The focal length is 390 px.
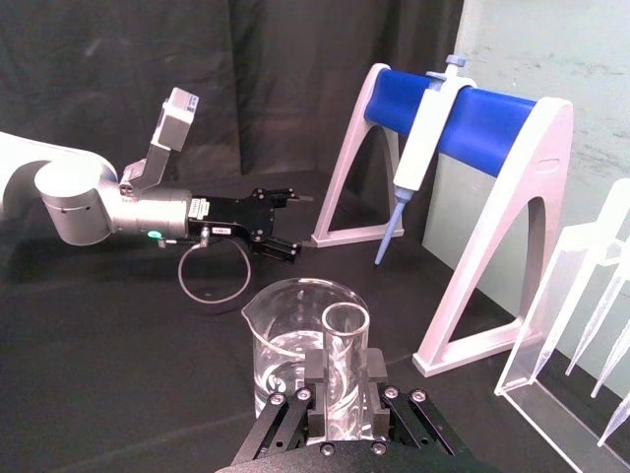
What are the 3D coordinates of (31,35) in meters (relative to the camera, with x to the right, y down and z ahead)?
(-0.470, -0.334, 0.638)

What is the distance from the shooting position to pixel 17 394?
1.175 ft

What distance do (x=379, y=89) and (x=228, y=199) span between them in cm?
25.1

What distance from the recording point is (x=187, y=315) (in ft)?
1.525

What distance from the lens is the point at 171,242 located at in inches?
18.79

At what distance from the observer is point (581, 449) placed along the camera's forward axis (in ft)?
1.112

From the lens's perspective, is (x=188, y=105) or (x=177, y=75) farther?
(x=177, y=75)

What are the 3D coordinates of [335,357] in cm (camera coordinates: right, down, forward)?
(0.7, 4.2, 13.6)

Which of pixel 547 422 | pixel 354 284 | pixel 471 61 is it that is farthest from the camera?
pixel 471 61

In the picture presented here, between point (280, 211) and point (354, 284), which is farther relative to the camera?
point (280, 211)

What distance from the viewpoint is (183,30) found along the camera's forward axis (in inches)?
27.93

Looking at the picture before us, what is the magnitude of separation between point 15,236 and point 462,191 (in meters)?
0.901

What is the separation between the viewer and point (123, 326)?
1.451 ft

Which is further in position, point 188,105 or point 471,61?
point 471,61

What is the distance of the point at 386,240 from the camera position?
1.503ft

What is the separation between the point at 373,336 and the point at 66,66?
689 mm

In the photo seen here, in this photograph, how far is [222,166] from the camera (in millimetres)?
871

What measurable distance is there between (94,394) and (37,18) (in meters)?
0.624

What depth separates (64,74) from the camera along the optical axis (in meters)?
0.679

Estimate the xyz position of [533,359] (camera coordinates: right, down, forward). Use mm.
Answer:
(208, 116, 365)

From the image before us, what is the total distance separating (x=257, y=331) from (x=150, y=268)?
30.9 cm

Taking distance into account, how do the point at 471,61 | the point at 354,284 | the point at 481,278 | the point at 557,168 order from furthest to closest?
1. the point at 481,278
2. the point at 471,61
3. the point at 354,284
4. the point at 557,168

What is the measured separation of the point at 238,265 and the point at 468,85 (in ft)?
1.216
